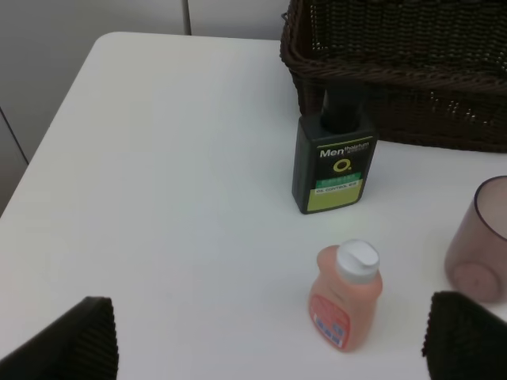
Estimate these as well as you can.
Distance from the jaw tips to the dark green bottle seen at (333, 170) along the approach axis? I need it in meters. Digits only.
0.350
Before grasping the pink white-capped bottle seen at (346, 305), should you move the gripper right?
Yep
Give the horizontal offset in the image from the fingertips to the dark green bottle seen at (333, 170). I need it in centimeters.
7.4 to the right
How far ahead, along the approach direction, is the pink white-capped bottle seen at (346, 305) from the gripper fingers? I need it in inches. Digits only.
8.5
